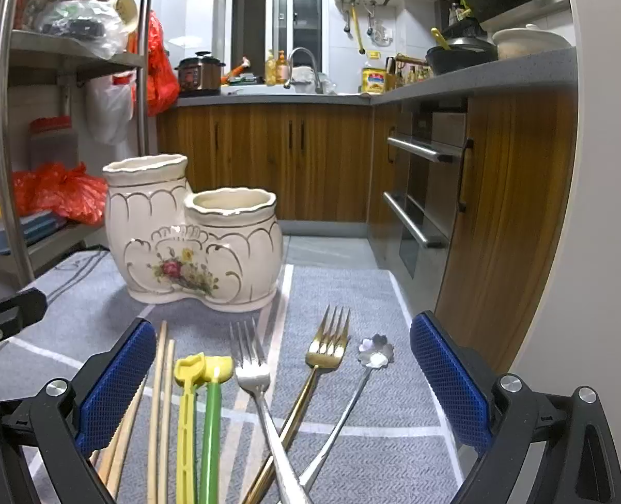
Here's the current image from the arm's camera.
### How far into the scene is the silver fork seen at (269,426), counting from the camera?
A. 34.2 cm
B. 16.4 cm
B.

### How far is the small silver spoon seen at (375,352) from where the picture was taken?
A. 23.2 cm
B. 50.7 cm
A.

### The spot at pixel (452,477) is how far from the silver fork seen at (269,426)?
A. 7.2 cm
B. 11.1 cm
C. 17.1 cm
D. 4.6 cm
B.

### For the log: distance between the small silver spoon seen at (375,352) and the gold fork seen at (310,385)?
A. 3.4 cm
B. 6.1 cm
B.

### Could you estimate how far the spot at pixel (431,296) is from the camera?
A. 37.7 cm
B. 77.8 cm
B.

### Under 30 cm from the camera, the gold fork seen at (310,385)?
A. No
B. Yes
B.

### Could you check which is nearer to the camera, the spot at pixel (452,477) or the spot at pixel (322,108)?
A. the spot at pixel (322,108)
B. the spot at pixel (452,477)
B.

